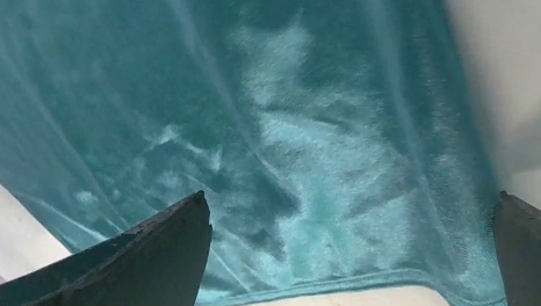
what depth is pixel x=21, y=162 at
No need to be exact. The depth is 0.42 meters.
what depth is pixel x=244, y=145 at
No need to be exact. The depth is 0.22 meters.
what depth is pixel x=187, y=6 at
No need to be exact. The depth is 0.19 meters.
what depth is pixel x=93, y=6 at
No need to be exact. The depth is 0.23 meters.
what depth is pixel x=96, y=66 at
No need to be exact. The depth is 0.26 meters.
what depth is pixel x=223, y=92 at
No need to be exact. The depth is 0.21 meters.
